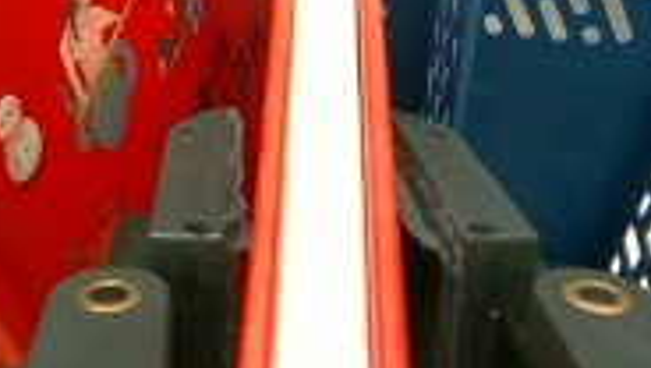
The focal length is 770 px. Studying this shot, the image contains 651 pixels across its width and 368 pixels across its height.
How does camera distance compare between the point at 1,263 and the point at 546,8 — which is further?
the point at 546,8

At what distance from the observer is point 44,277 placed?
0.099 metres

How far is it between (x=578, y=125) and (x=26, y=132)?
23.5 cm

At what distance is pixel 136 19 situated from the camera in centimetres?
14.2

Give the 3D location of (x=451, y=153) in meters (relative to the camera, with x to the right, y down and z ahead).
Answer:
(0.014, -0.004, 0.092)

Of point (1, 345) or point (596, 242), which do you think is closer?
point (1, 345)

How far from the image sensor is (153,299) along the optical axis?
6.8 cm

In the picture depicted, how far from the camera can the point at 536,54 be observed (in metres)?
0.277

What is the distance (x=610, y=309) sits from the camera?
0.071m

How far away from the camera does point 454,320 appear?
0.255ft

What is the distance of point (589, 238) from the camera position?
34.1 centimetres

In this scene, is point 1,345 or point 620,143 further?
point 620,143

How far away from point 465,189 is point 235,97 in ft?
0.424

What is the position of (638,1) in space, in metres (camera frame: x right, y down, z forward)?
(0.101, -0.060, 0.257)

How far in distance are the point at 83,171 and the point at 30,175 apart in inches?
0.63

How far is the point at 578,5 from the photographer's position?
0.261 m

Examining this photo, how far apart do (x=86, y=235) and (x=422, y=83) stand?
0.184m

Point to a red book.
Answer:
(316, 139)
